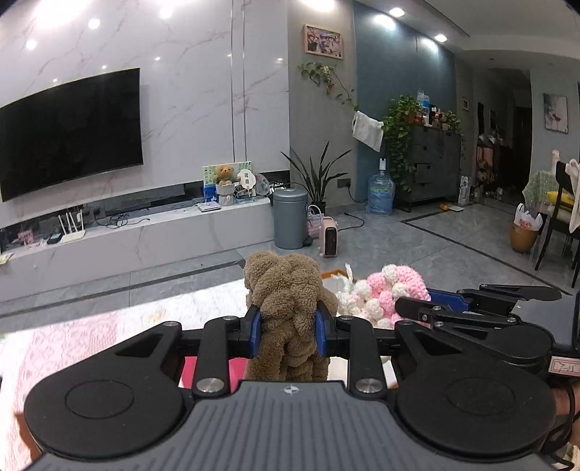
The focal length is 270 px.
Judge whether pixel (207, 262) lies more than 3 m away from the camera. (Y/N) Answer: N.
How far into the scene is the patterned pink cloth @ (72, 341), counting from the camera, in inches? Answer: I'd say 16.9 in.
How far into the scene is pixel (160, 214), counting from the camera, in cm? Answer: Approximately 170.4 cm.
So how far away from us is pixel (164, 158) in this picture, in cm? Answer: The camera is 166.2 cm from pixel (164, 158).
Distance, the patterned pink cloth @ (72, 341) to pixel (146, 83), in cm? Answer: Looks like 169.1 cm.
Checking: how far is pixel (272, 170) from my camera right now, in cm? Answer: Estimated at 211.5 cm.
